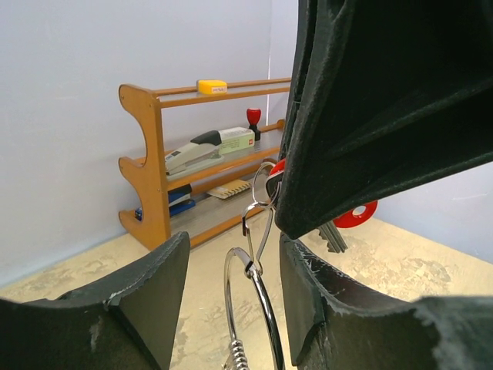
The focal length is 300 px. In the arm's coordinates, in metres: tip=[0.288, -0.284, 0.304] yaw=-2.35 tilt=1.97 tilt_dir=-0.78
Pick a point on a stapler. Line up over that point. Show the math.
Stapler: at (199, 154)
Where the gripper would land: below the image
Error right in the image: about -0.084 m
Error up in the image: about 0.416 m
Image right, in the arm's axes = (cos(yaw), sin(yaw)) = (cos(-2.35), sin(-2.35)) = (-0.703, -0.711)
Image up, in the arm's axes = (-sin(yaw), cos(yaw)) = (0.711, -0.703)
Move = error right * image right + error up * image up = -0.084 * (-0.703, -0.711) + 0.416 * (0.711, -0.703) = (0.355, -0.233) m
Goal = tip + move = (0.288, -0.284) + (0.355, -0.233) = (0.643, -0.517) m
Length of the move = sqrt(0.355^2 + (-0.233)^2) = 0.425 m
Lined up already (within 0.02 m)? 0.425 >= 0.02, so no
